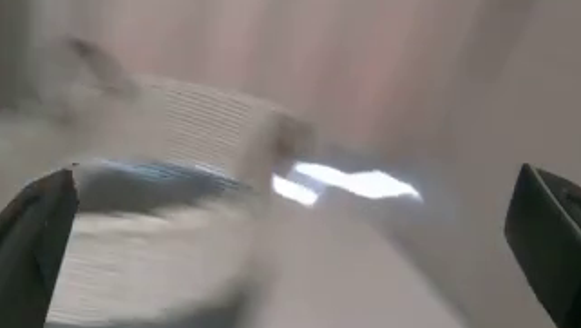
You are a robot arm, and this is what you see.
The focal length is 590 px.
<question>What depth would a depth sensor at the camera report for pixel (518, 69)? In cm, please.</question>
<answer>137 centimeters</answer>
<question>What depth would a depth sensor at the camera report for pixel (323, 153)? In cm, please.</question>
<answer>164 centimeters</answer>
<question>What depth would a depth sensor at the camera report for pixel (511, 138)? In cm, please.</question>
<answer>136 centimeters</answer>
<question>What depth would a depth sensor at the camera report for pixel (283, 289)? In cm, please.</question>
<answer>125 centimeters</answer>
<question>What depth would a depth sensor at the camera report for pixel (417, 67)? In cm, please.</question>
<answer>157 centimeters</answer>
